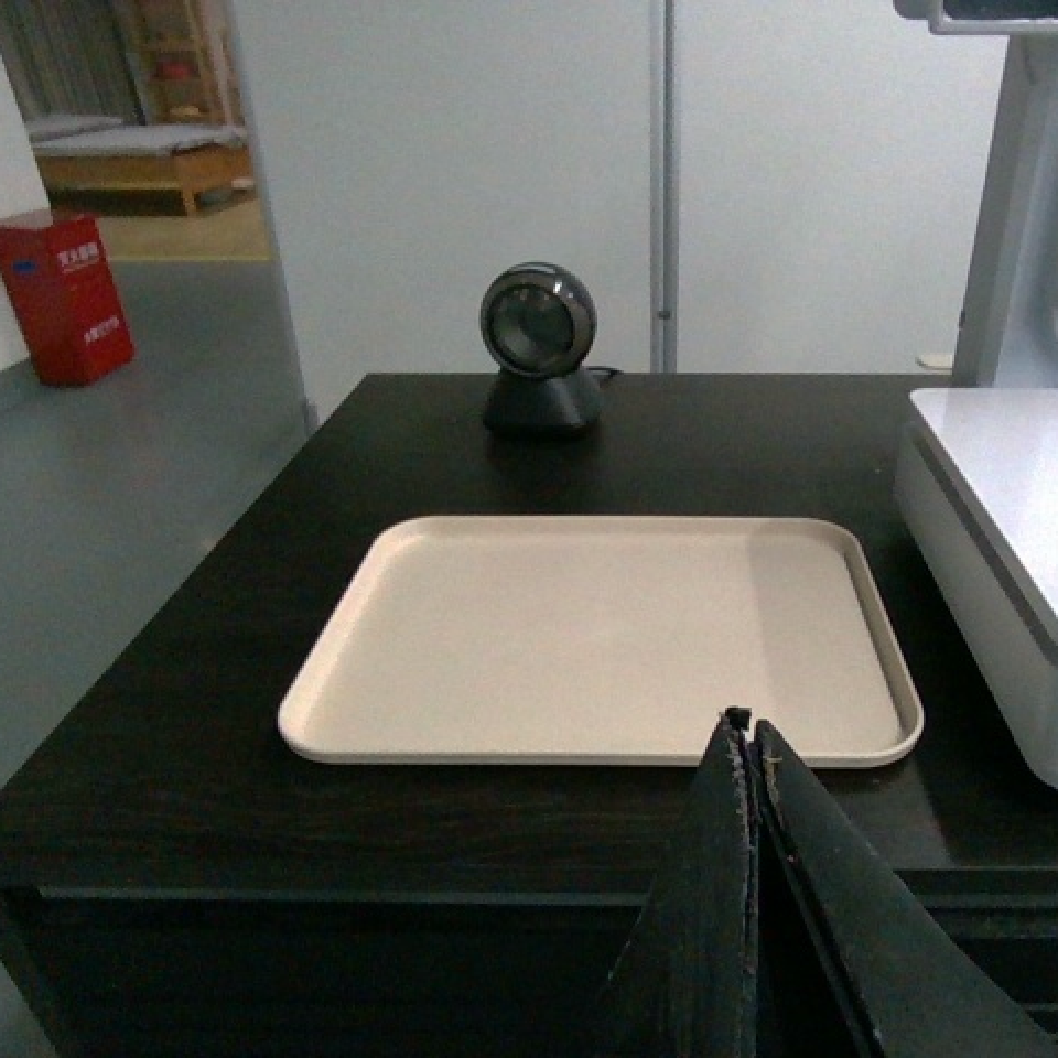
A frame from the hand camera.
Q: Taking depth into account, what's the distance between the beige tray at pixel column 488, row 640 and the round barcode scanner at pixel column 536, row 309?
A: 32.2 centimetres
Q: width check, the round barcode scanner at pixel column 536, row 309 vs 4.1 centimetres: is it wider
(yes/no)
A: yes
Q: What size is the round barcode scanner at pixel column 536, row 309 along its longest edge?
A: 13.6 centimetres
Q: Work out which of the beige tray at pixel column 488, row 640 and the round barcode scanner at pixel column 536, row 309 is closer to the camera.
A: the beige tray
